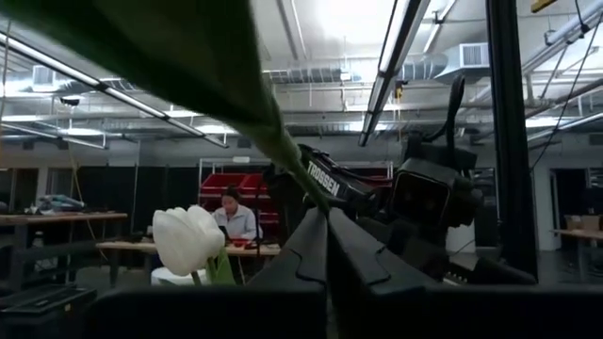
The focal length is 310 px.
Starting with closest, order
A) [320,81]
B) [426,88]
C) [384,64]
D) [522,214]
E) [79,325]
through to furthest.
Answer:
[522,214]
[79,325]
[384,64]
[320,81]
[426,88]

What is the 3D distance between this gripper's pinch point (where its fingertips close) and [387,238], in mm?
148

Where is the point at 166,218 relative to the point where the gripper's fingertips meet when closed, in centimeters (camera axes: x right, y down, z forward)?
(-10.4, 1.3, 9.8)

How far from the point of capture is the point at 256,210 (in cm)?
344.5

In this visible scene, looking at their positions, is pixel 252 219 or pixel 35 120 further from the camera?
pixel 35 120

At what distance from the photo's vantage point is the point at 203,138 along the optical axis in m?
4.771

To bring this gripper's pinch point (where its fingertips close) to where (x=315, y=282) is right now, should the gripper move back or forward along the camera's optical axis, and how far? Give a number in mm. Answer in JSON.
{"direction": "back", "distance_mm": 51}

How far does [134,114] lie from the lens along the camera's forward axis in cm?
450.4

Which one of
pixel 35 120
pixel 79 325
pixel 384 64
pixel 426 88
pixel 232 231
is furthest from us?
pixel 35 120

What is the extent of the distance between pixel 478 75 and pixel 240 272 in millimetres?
3269

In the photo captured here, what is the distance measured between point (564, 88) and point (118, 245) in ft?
17.102

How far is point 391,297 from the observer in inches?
2.09

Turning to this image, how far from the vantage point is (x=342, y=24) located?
3.073 metres

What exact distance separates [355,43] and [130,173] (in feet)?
11.095

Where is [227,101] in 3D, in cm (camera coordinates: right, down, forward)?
(-1.6, -1.5, 6.3)

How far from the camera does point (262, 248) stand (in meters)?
2.575

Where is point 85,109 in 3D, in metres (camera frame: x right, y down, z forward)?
(-3.201, -0.916, 4.430)

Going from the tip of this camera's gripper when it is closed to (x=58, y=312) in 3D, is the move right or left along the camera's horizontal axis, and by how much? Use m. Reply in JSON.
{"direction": "left", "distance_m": 1.469}

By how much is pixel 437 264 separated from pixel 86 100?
17.986ft

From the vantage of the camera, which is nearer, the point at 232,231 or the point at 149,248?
the point at 149,248

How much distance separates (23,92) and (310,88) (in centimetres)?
372.8

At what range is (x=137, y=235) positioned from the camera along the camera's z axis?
9.678 ft

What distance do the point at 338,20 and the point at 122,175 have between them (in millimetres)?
3414

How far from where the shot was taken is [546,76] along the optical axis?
11.818 feet

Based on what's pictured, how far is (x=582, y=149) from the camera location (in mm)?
4429

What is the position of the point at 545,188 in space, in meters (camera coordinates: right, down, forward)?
(3.598, 0.247, 4.478)

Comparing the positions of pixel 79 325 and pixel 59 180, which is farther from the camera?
pixel 59 180
